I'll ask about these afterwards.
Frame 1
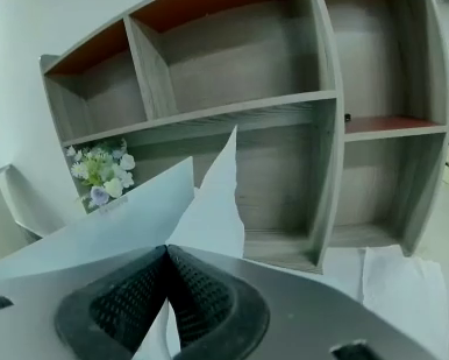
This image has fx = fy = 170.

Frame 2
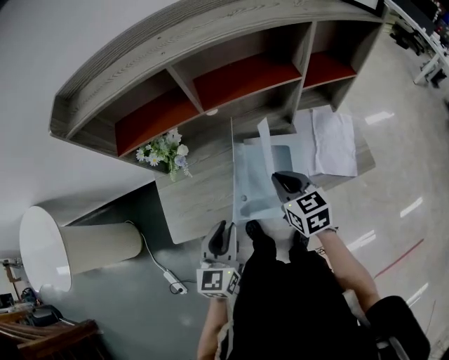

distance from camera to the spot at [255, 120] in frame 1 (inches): 14.9
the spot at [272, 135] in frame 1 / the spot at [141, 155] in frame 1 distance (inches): 13.9
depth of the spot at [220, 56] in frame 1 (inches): 13.1
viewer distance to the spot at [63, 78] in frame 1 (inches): 12.0
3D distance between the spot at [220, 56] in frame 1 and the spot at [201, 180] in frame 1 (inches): 12.0
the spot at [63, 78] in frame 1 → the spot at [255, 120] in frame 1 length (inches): 21.2
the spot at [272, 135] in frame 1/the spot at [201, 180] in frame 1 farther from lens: spot at [201, 180] in frame 1
